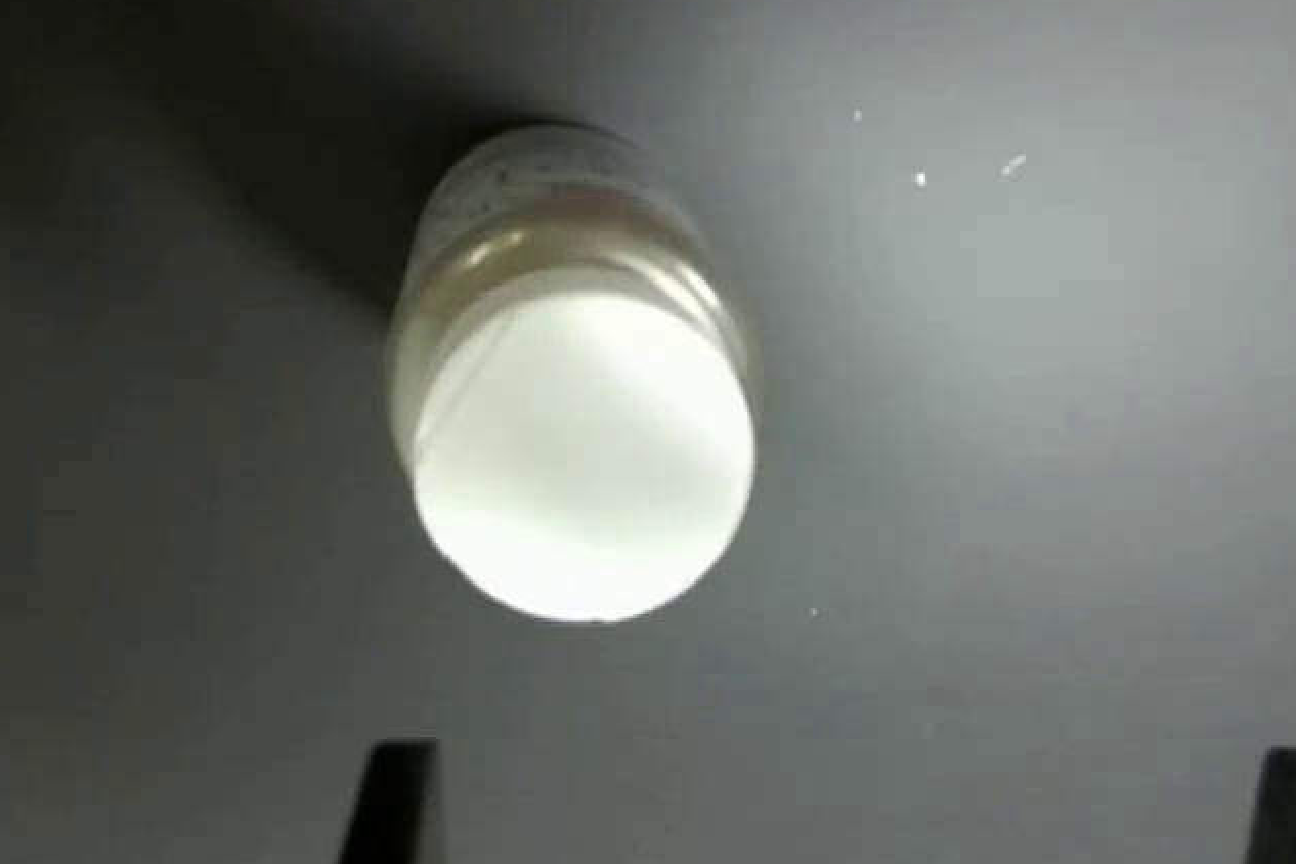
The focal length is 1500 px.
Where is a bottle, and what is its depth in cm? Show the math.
Location: (572, 412)
Edges: (390, 374), (750, 374)
Size in the image = 750 − 390 = 360 px
Real size ≈ 4.5 cm
Depth = focal length × real size ÷ size in the image = 1500 × 4.5 ÷ 360 = 18.8 cm
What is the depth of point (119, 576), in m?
0.291
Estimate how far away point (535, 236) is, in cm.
18.6
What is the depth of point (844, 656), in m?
0.307
